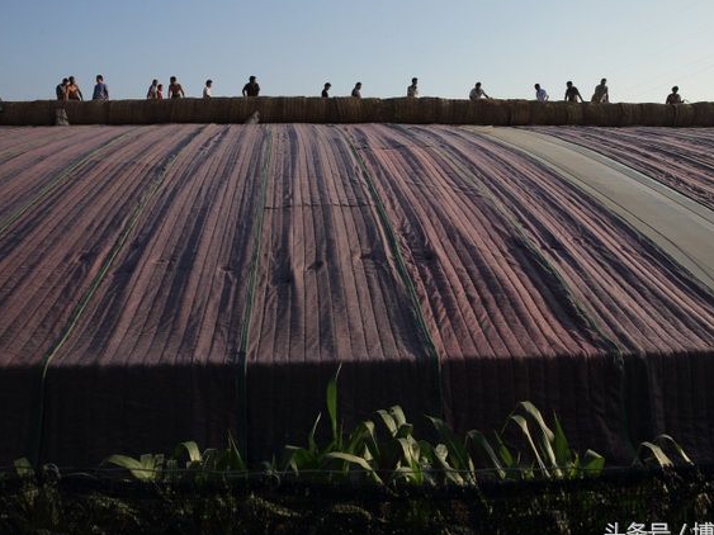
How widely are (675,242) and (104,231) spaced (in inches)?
189

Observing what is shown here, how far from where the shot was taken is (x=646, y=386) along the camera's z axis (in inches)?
186

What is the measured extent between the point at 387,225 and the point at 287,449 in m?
2.81

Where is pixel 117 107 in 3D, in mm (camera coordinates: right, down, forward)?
(-3975, -2661, 12004)

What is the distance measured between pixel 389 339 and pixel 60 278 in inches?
99.9

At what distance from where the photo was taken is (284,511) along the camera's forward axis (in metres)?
3.05

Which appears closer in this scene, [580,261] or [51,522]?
[51,522]

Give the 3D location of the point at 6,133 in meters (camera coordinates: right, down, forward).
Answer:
(-4.93, -1.88, 10.14)

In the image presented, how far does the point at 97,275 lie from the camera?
542 cm

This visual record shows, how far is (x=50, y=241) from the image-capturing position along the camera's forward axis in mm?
5966

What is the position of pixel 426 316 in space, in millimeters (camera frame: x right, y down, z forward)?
(473, 332, 5018)

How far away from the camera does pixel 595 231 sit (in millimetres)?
6425

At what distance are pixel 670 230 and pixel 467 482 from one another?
4195 mm

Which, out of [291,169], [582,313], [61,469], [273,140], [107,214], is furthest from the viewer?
[273,140]

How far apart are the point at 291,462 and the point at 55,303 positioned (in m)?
2.33

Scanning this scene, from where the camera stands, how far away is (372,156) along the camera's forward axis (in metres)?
8.32

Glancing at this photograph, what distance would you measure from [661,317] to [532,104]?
7645 millimetres

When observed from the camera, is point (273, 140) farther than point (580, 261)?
Yes

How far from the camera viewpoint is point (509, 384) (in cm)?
461

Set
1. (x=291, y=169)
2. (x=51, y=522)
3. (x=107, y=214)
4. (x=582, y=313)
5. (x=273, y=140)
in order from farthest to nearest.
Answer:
(x=273, y=140), (x=291, y=169), (x=107, y=214), (x=582, y=313), (x=51, y=522)

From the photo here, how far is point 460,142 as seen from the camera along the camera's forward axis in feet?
30.6

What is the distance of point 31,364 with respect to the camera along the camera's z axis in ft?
14.4

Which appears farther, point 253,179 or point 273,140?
point 273,140
